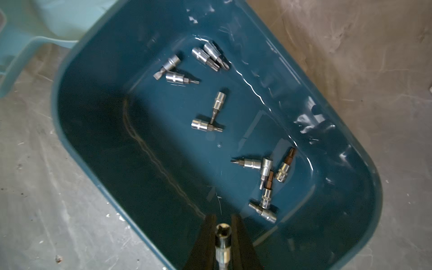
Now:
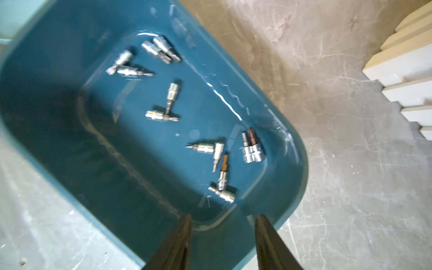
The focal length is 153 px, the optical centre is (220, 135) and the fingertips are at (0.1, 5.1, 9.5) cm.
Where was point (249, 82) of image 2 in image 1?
[316, 94]
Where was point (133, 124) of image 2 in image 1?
[175, 132]
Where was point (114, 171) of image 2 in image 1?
[154, 179]
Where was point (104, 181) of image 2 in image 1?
[143, 187]
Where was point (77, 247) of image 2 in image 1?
[111, 250]
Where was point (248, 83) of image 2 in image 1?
[315, 95]
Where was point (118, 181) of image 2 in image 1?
[157, 189]
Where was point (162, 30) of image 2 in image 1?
[213, 35]
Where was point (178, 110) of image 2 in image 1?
[222, 120]
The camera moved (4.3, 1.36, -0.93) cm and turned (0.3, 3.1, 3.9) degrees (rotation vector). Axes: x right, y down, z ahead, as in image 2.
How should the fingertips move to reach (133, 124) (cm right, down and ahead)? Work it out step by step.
Match in image 1: (175, 132)
Lens distortion: small
Corrected for the turn = (175, 132) rotated by (-0.3, -3.1, -3.9) degrees = (166, 136)
Shift in x = 166 - 133 = 33 px
Pixels from centre = 166 - 220 = -54 px
Depth = (focal length * move right - pixels from centre * move ahead) / shift = (153 * 4.3 - (-54) * (-0.93)) / 33 = (657.9 - 50.22) / 33 = 607.68 / 33 = 18.4 cm
Right of the camera ≈ -10.6 cm
Down from the camera ≈ -1.2 cm
Offset = (right, down, depth) - fingertips = (-10.6, -1.2, 18.4) - (0.1, 5.1, 9.5) = (-10.7, -6.3, 8.9) cm
Between the fingers? no
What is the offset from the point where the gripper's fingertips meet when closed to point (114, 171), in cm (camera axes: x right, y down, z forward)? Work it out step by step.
Match in image 1: (154, 179)
Lens distortion: small
Corrected for the turn = (154, 179) rotated by (-0.3, -3.1, -3.9) degrees = (147, 186)
Shift in x = 147 - 114 = 33 px
Pixels from centre = 147 - 220 = -73 px
Depth = (focal length * move right - pixels from centre * move ahead) / shift = (153 * 4.3 - (-73) * (-0.93)) / 33 = (657.9 - 67.89) / 33 = 590.01 / 33 = 17.9 cm
Right of the camera ≈ -12.5 cm
Down from the camera ≈ 4.0 cm
Offset = (right, down, depth) - fingertips = (-12.5, 4.0, 17.9) - (0.1, 5.1, 9.5) = (-12.6, -1.1, 8.4) cm
Between the fingers? no
